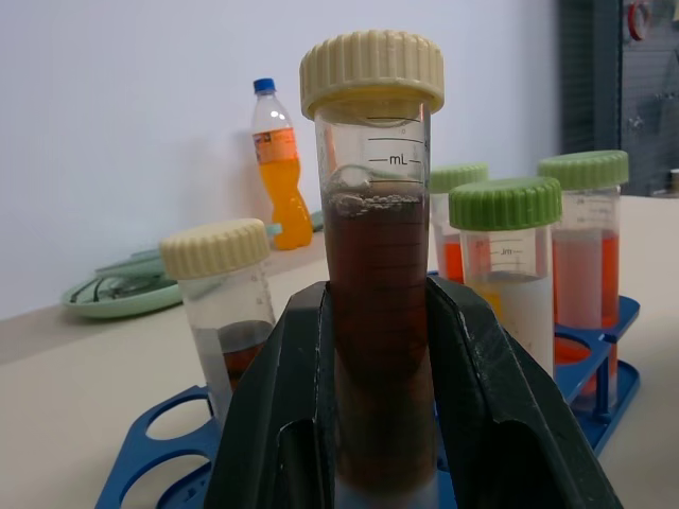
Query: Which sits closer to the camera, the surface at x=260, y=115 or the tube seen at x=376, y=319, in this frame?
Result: The tube seen at x=376, y=319
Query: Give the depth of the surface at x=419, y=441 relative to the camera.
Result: 96 mm
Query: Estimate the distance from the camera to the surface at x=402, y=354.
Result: 91 mm
